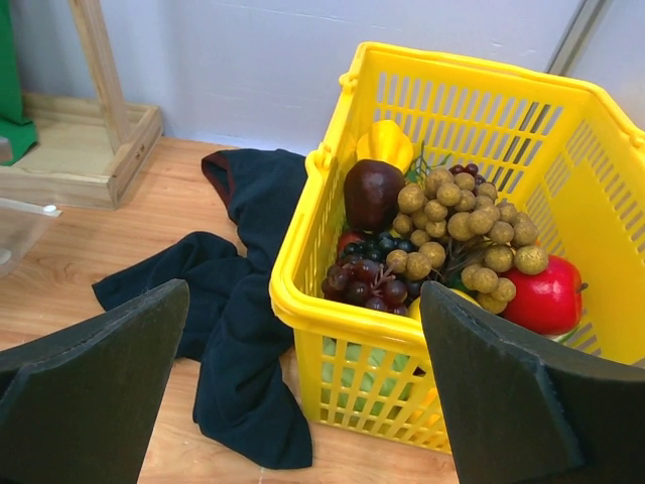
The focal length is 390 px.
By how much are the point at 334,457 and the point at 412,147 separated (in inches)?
16.75

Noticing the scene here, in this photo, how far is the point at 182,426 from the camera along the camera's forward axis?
386 millimetres

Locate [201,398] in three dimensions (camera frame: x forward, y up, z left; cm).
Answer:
(36.0, -14.7, 10.9)

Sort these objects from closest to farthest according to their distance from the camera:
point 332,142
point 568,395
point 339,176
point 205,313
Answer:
1. point 568,395
2. point 332,142
3. point 339,176
4. point 205,313

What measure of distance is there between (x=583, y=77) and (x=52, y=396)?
2.307 ft

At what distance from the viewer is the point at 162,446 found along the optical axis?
1.220ft

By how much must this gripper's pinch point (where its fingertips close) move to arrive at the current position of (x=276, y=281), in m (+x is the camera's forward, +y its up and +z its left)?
(0.073, -0.004, 0.018)

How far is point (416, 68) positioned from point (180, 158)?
42.6 centimetres

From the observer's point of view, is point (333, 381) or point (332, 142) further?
point (332, 142)

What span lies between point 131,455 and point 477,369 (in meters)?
0.10

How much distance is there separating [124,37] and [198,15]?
13.9 cm

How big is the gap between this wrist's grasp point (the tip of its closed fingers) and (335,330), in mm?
79

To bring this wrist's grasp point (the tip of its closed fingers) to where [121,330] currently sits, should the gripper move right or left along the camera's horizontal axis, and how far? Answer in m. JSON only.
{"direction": "left", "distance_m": 0.044}

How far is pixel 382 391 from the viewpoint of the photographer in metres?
0.30

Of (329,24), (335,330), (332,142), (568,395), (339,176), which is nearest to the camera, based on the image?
(568,395)

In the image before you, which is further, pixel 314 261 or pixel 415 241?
pixel 415 241

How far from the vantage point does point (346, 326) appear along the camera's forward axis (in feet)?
0.69

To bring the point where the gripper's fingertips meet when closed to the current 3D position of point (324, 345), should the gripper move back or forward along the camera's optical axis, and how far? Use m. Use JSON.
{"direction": "forward", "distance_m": 0.117}

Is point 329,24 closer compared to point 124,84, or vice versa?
point 329,24

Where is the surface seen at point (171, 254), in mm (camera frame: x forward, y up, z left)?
(479, -18, 181)

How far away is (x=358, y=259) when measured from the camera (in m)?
0.40

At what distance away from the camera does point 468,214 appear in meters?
0.37

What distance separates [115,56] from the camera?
672 millimetres

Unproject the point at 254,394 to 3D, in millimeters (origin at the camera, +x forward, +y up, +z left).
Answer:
(365, -145, 61)

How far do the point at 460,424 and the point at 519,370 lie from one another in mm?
41

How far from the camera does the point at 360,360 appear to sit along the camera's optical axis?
0.27 metres

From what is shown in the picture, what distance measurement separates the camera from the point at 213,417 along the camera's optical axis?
350 mm
